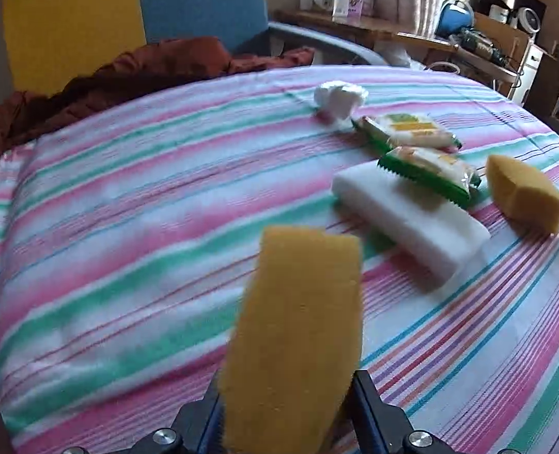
Query: the spot at [508, 146] vs the spot at [272, 138], which is further away
Reply in plain English.
Result: I'd go with the spot at [508, 146].
Query: Depth ordering question: the spot at [70, 290] in front of the spot at [530, 127] relative to the camera? Reply YES or NO.
Result: YES
Query: Give me the range from the camera to the spot at [244, 413]. Reply in plain English.
Result: Approximately 84 millimetres.
Query: The spot at [272, 138] from the spot at [530, 127], distance? Reply in plain English.
Result: Close to 492 millimetres.
